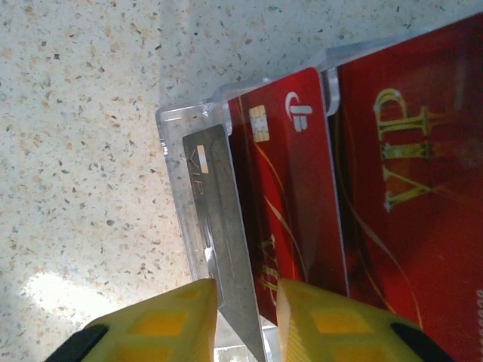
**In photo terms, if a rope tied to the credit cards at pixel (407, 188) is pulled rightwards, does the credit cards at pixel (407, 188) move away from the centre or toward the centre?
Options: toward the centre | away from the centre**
away from the centre

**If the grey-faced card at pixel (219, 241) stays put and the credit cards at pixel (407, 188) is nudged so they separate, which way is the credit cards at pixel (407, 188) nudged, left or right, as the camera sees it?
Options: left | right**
right

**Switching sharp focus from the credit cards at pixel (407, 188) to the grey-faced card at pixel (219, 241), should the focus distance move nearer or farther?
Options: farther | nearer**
farther

